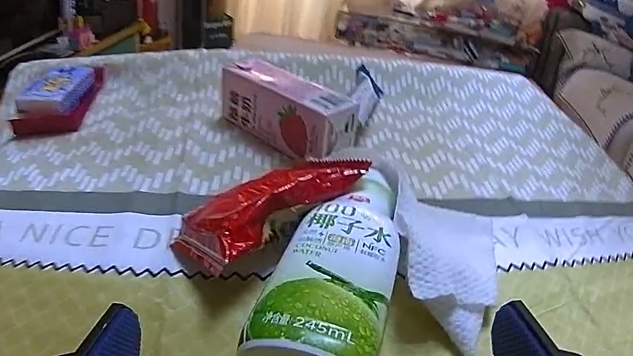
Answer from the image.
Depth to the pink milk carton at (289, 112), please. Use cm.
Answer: That's 32.5 cm.
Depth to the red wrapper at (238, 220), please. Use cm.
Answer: That's 21.1 cm.
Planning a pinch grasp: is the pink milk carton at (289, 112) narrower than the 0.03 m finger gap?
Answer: no
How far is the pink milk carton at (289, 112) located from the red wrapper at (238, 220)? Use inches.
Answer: Around 5.4 in.
